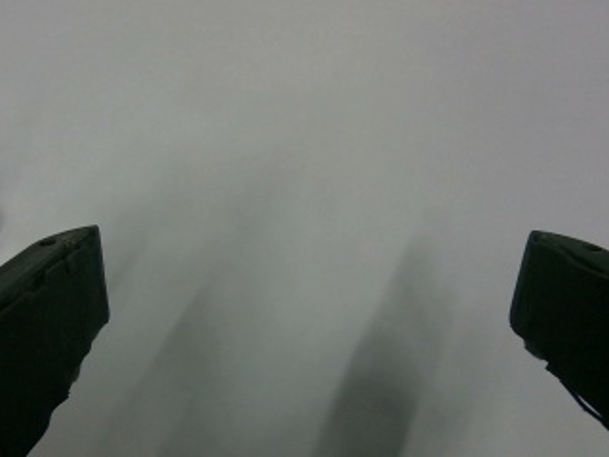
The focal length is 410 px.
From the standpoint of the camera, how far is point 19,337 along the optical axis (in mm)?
60

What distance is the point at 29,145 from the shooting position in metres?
0.136

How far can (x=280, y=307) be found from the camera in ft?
0.413

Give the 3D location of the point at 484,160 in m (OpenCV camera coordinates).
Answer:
(0.068, -0.026, 0.164)

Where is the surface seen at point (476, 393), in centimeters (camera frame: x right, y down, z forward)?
(5.0, 4.8, 12.5)

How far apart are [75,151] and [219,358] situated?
88mm

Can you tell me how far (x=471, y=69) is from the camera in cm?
18.5

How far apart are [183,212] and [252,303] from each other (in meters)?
0.038

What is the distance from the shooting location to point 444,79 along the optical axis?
0.180m

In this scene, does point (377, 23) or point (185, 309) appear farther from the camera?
point (377, 23)

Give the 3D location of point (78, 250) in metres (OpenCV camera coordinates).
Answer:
(-0.044, 0.004, 0.078)

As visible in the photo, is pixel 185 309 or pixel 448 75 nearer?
pixel 185 309

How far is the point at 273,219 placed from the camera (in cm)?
13.8

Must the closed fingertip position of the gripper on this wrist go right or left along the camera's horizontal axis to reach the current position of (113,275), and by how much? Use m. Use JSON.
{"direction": "left", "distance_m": 0.058}

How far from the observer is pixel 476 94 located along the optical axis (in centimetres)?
17.9

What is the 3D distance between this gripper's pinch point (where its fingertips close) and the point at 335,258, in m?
0.024

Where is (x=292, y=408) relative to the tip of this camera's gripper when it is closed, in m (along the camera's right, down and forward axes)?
(-0.004, 0.042, 0.000)

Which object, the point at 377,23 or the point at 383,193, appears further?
the point at 377,23

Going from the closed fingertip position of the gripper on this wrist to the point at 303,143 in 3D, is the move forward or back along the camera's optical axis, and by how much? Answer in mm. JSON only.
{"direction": "forward", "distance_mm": 40}

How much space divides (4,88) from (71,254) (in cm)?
11.3

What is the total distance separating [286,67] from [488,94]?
85mm

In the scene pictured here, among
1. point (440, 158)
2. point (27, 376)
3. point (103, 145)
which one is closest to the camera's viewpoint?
point (27, 376)

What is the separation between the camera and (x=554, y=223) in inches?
6.15

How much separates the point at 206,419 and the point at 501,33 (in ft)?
0.672

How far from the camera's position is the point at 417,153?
0.160 metres

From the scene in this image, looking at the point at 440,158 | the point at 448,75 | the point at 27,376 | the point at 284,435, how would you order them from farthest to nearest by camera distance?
the point at 448,75 > the point at 440,158 > the point at 284,435 > the point at 27,376
